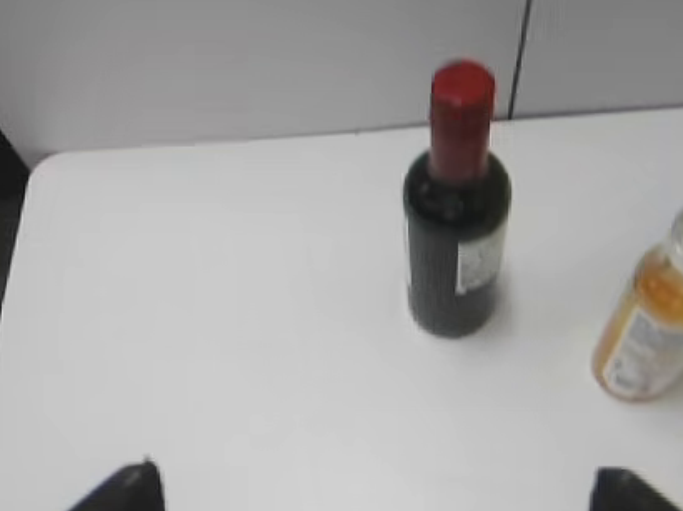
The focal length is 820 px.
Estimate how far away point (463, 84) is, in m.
0.381
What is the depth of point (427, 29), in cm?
55.8
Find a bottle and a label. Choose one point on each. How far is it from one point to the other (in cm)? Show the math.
Bottle: pixel (457, 187), depth ~ 41.5 cm
Label: pixel (652, 350), depth ~ 45.0 cm
Difference across the image ~ 13.9 cm
Depth difference = 45.0 - 41.5 = 3.5 cm
Straight-line distance = sqrt(difference across the image**2 + depth difference**2) = sqrt(13.9**2 + 3.5**2) = 14.3 cm
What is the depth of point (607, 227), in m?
0.601
